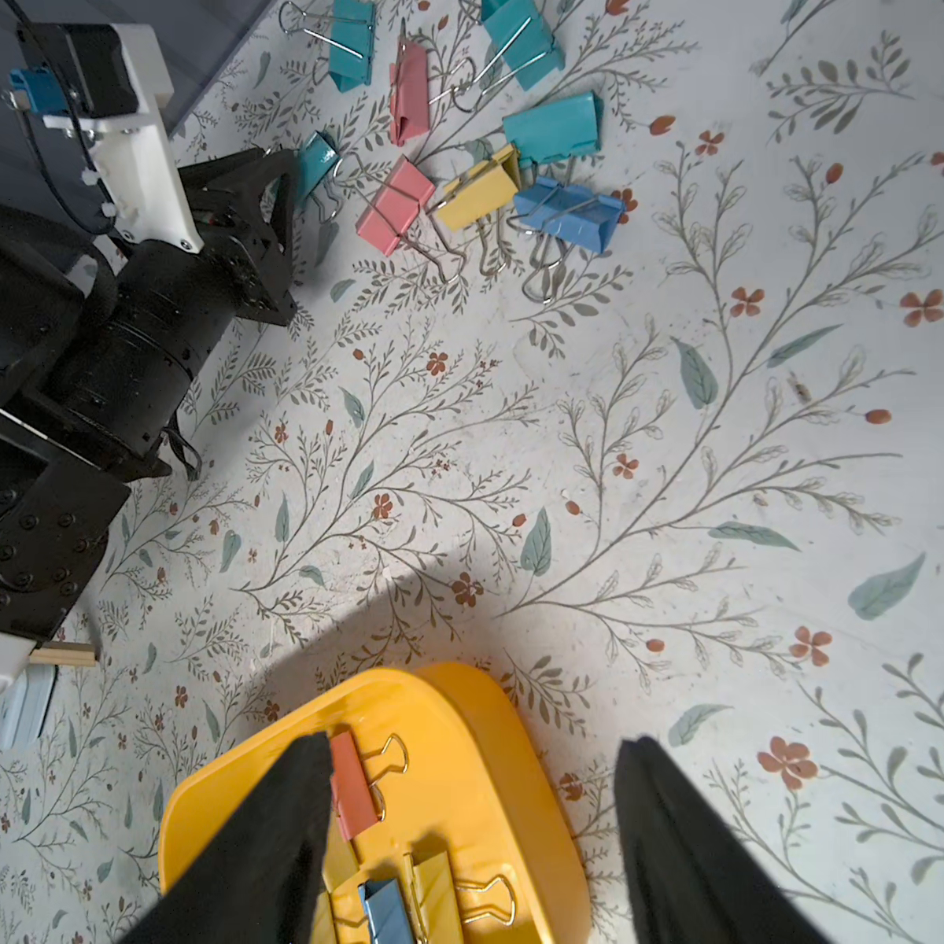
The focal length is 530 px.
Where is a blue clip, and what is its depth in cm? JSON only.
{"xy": [551, 132], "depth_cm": 28.1}
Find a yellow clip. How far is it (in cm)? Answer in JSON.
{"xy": [482, 191], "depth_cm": 29.2}
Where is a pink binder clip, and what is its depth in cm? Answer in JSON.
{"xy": [409, 70], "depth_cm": 32.9}
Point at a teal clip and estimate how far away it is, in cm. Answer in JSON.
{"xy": [519, 31], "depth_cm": 26.8}
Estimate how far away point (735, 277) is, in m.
0.24
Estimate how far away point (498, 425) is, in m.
0.30
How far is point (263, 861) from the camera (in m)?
0.07
